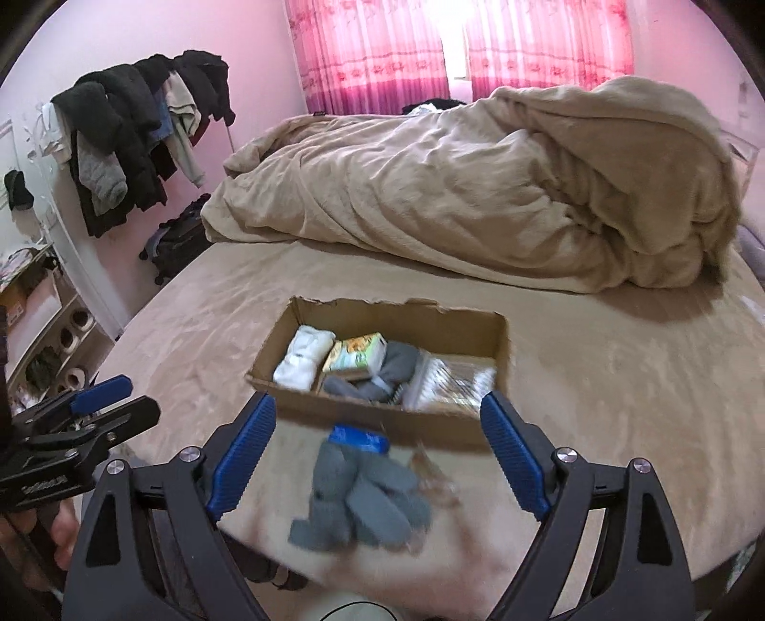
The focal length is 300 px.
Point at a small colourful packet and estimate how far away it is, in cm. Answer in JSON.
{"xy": [356, 358], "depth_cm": 30.1}
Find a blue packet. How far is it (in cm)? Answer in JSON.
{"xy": [359, 439], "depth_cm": 25.5}
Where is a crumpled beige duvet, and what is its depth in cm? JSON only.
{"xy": [502, 190], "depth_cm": 36.2}
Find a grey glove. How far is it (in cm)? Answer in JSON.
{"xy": [359, 497], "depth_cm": 19.8}
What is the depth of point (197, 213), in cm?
140.9
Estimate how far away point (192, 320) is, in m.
0.458
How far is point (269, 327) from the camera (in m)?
0.421
